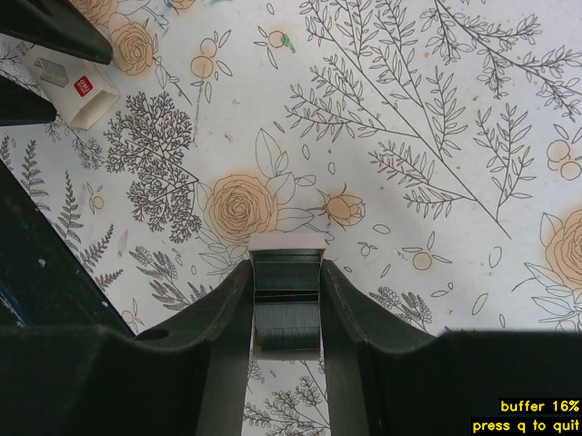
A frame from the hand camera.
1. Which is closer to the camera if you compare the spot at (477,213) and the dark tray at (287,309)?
The dark tray at (287,309), it seems.
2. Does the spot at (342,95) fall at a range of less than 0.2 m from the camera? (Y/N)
Y
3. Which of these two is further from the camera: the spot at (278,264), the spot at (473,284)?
The spot at (473,284) sits farther back.
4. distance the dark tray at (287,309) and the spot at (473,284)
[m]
Roughly 0.097 m.
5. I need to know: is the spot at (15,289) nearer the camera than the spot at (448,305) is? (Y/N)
N
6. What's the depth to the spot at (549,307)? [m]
Depth: 0.169 m.
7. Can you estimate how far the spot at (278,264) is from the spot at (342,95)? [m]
My estimate is 0.092 m.
